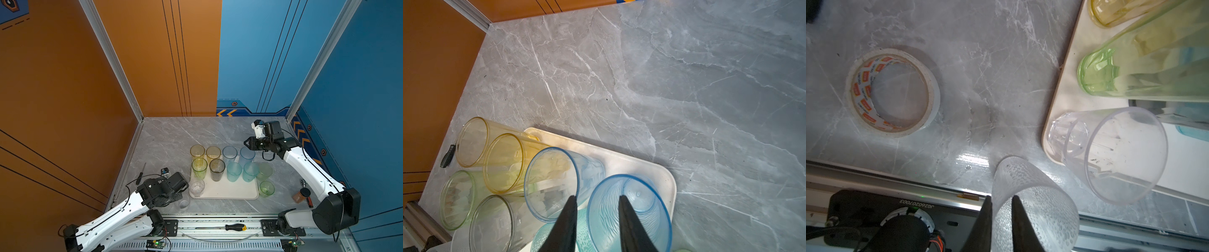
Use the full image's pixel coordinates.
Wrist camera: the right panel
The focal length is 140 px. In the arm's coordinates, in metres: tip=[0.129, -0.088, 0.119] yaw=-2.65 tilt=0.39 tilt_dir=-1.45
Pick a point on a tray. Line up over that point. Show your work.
Tray: at (1065, 96)
Where the gripper would land: (990, 152)
Offset right in the picture ≈ 0.110 m
Offset up in the picture ≈ 0.076 m
Picture right, in the arm's axes = (cos(yaw), sin(yaw)) = (cos(-2.65), sin(-2.65)) = (-0.882, -0.472)
Picture up, in the arm's axes = (-sin(yaw), cos(yaw)) = (0.472, -0.882)
Move = offset right × picture right + offset up × picture up = 0.110 × (-0.882, -0.472) + 0.076 × (0.472, -0.882) = (-0.061, -0.119) m
New position = tip + move = (0.129, -0.088) + (-0.061, -0.119) = (0.068, -0.207) m
Distance to move = √((-0.061)² + (-0.119)²) = 0.134 m
Lined up before moving (within 0.02 m)? 0.134 ≥ 0.02, so no
